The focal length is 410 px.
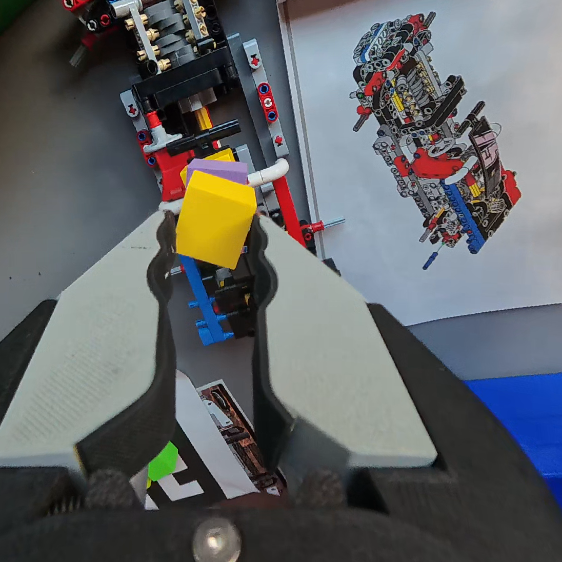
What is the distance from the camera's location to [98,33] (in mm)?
214

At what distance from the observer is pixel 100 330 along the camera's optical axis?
3.21 inches

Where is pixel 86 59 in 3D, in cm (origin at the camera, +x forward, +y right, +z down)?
(23.7, -12.4, -14.1)

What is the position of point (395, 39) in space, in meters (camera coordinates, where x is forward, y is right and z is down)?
(0.252, 0.064, -0.143)

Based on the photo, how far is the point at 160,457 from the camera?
1.307 feet

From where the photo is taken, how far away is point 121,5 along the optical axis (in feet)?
0.64

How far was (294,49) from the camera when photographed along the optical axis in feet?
0.81

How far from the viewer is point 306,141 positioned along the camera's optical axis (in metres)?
0.27

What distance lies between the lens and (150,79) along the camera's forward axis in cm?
20.2

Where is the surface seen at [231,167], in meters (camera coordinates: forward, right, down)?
(0.162, -0.022, -0.046)

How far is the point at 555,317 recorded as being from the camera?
364mm

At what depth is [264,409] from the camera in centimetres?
7.4

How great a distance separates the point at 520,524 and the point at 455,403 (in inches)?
0.76
